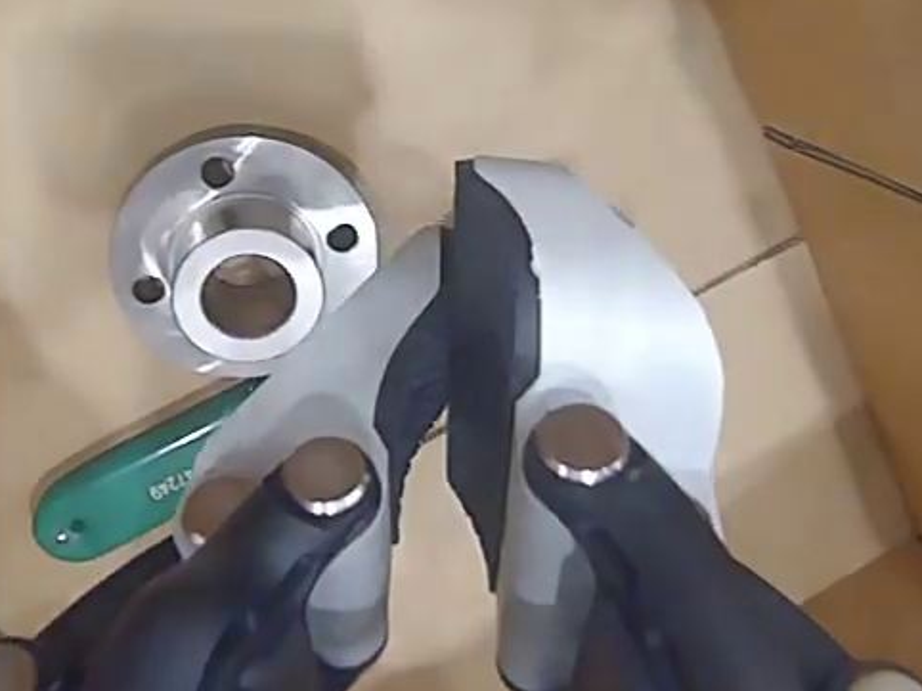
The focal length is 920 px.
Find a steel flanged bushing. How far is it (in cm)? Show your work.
Position in the image: (245, 236)
Edges: (143, 334), (327, 155)
Size in the image = sqrt((327 - 143)^2 + (334 - 155)^2) = 257 px
Real size ≈ 5.5 cm
Distance from the camera = focal length * real size / size in the image = 920 * 5.5 / 257 = 19.7 cm
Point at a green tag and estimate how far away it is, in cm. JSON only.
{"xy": [136, 481], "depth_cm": 20.7}
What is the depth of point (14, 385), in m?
0.200
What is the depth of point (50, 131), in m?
0.184
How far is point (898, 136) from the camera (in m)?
0.161
